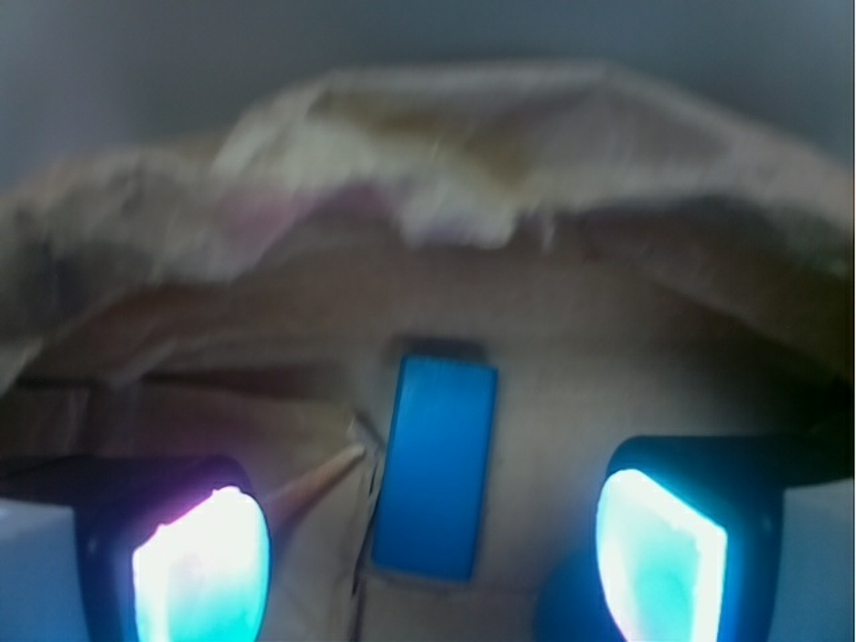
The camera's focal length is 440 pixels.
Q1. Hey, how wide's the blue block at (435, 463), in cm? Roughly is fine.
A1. Around 3 cm.

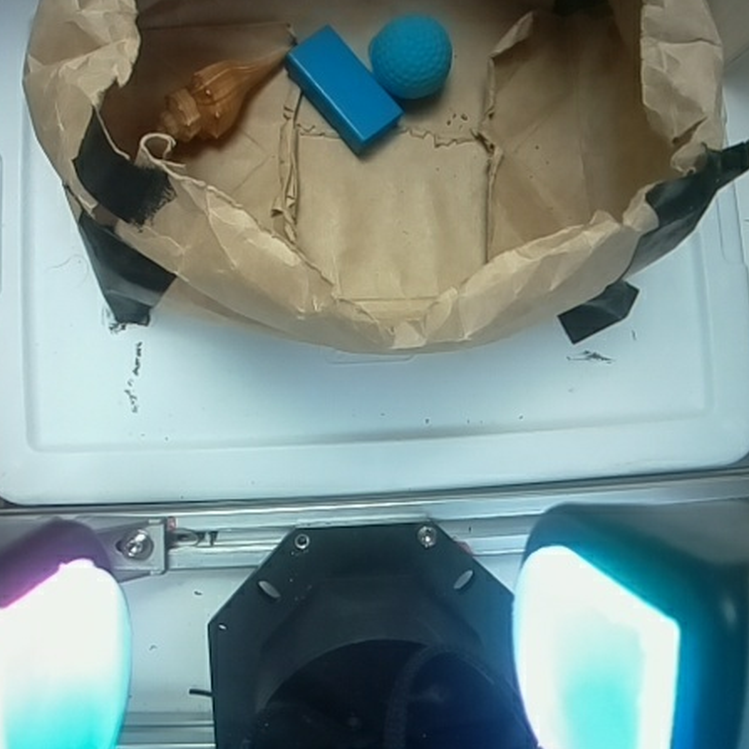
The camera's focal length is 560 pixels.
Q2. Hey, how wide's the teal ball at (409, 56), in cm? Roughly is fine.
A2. Around 4 cm.

